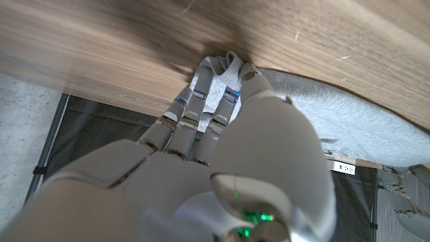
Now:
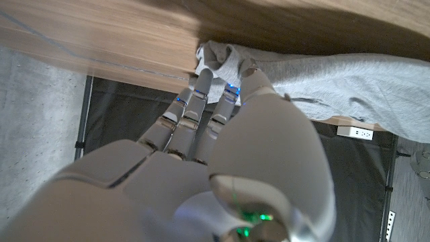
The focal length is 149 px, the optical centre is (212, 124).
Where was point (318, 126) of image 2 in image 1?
hidden
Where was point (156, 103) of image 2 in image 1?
[138, 126]
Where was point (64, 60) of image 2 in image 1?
[34, 77]
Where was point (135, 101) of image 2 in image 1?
[114, 123]
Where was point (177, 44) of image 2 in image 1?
[156, 78]
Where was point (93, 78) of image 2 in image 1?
[69, 96]
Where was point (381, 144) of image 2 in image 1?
[363, 179]
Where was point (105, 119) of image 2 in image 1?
[76, 142]
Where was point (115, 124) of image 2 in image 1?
[87, 147]
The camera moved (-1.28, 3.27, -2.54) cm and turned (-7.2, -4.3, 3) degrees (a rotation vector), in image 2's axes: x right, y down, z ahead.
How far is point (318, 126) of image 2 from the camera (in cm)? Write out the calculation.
Same point in image 1: hidden, so can't triangulate
Depth ~ 77.5 cm
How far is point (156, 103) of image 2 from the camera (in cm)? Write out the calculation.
Same point in image 1: (138, 126)
Lens distortion: small
With the camera's turn undone = (138, 126) rotated by (7.2, 4.3, -3) degrees = (151, 111)
Shift in y = 111 - 103 = 8 px, too small to triangulate
Depth ~ 65.7 cm
